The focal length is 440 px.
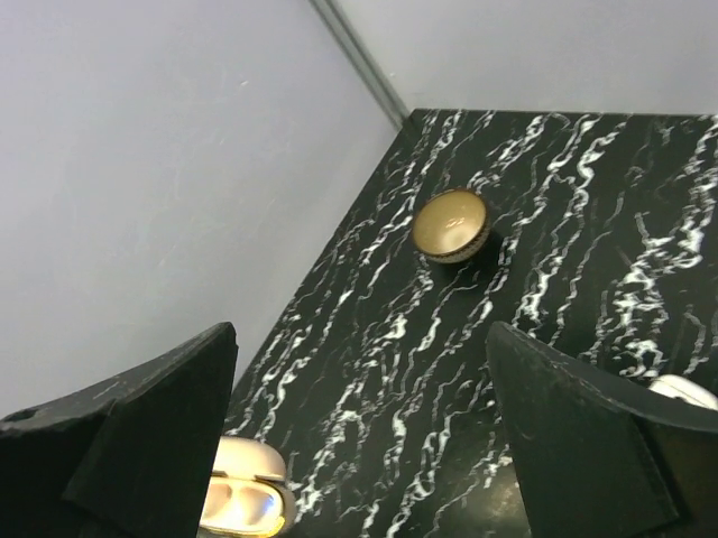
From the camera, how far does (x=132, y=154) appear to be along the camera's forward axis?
1.957 feet

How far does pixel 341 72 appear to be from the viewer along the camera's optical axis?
2.564ft

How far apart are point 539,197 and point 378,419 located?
1.242 feet

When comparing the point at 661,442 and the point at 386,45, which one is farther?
the point at 386,45

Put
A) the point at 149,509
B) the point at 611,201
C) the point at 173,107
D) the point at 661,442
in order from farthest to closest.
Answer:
1. the point at 173,107
2. the point at 611,201
3. the point at 149,509
4. the point at 661,442

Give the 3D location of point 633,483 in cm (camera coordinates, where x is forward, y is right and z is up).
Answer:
(6.7, 4.2, -3.2)

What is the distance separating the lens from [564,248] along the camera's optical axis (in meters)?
0.559

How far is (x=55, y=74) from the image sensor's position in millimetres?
518

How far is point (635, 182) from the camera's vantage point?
55.1 cm

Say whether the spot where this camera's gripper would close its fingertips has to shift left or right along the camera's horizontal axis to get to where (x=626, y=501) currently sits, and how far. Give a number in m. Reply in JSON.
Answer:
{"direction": "right", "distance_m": 0.044}

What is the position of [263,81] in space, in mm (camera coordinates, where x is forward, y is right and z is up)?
(691, -158, 304)

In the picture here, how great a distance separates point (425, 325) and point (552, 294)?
17.1 centimetres

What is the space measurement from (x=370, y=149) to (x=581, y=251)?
1.552ft

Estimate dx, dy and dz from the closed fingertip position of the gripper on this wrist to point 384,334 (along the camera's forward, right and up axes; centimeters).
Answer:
(49.5, 3.2, -7.0)

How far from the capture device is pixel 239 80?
0.666 metres

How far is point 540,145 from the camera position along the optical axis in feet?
2.169

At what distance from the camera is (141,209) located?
62.5 cm

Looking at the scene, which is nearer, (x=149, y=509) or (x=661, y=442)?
(x=661, y=442)

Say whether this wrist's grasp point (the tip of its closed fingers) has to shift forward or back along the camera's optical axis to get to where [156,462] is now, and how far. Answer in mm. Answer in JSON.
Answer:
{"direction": "back", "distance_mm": 56}

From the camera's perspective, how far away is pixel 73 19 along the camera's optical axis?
0.515m

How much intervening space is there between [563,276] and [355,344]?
306 mm

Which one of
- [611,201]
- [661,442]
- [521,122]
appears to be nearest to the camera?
[661,442]

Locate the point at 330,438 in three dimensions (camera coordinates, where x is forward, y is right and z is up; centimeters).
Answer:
(60.7, -4.6, -22.9)

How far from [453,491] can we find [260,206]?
52.2 centimetres

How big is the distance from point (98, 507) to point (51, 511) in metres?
0.010

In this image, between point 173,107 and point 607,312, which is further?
point 173,107

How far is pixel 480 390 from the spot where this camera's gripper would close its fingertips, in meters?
0.422
